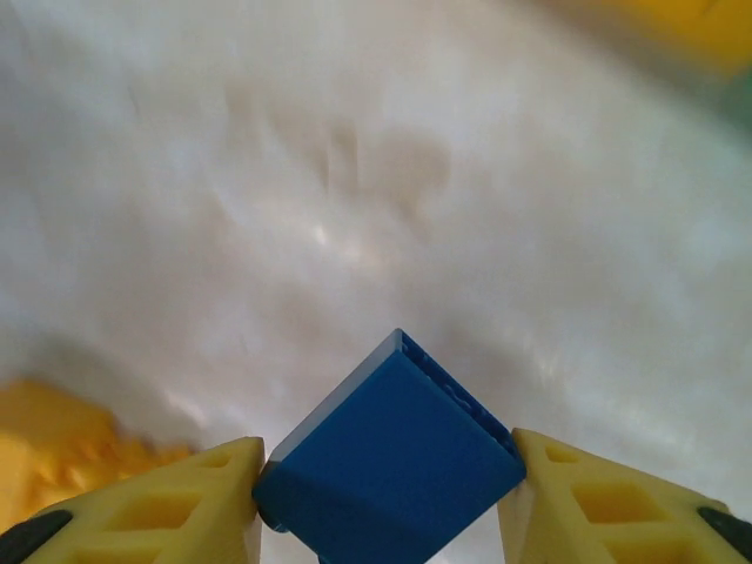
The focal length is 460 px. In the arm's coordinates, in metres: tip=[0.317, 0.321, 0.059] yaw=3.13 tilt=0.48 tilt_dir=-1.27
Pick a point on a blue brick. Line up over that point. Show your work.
Blue brick: at (394, 441)
Spot straight below the gripper: (379, 461)
Error right in the image ≈ 0.005 m
Error up in the image ≈ 0.009 m
Image right, in the arm's axes = (cos(yaw), sin(yaw)) = (cos(3.13), sin(3.13)) = (-1.000, 0.012)
Image up, in the arm's axes = (-sin(yaw), cos(yaw)) = (-0.012, -1.000)
Move = error right × image right + error up × image up = 0.005 × (-1.000, 0.012) + 0.009 × (-0.012, -1.000) = (-0.005, -0.009) m
Goal = tip + move = (0.317, 0.321) + (-0.005, -0.009) = (0.312, 0.312) m
Distance to move = √((-0.005)² + (-0.009)²) = 0.010 m
Lined up already (within 0.02 m)? 0.010 < 0.02, so yes
